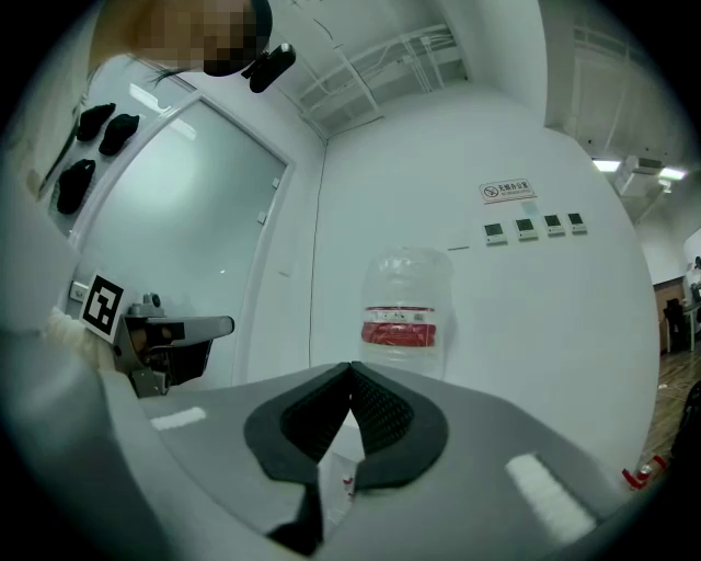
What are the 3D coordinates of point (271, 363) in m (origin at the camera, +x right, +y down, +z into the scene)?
(-0.496, 0.527, 0.903)

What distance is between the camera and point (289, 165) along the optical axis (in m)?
1.235

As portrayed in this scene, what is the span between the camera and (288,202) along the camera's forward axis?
3.907 feet

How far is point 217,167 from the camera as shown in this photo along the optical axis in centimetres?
79.1

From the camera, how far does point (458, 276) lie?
59.3cm

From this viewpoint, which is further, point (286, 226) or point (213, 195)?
point (286, 226)

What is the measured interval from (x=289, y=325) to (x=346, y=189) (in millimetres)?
1033

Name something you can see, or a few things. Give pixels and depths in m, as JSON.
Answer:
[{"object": "bottle", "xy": [402, 312], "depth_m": 0.415}]

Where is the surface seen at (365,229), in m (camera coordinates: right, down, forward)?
(0.081, -0.277, 0.912)

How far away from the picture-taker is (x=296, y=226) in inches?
48.12

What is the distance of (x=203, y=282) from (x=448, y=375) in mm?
1218

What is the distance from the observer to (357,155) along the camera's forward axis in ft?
3.998

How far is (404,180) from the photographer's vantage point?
0.875 metres

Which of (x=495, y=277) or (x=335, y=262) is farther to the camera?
(x=335, y=262)

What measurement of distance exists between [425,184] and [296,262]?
96.7cm

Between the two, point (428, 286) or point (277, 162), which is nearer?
point (428, 286)

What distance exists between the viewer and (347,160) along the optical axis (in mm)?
1261

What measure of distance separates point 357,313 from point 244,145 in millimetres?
1484
